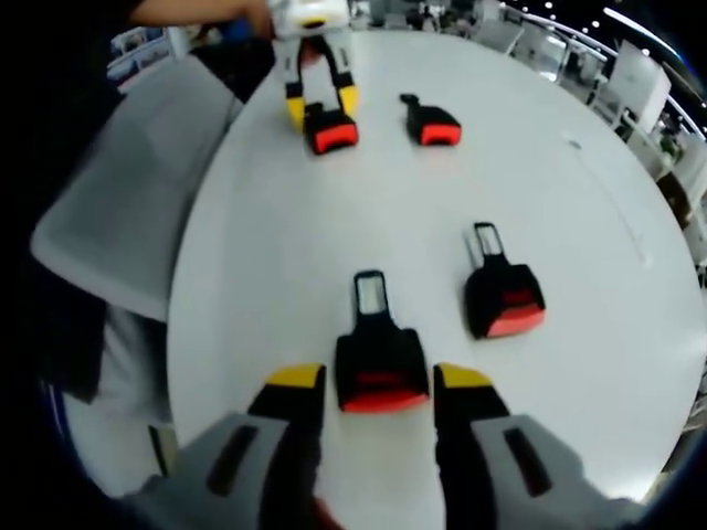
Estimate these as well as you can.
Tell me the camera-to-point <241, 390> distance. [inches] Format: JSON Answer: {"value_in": 5.2}
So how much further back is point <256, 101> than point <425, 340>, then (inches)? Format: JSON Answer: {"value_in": 7.8}
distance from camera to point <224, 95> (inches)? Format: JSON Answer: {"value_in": 11.8}
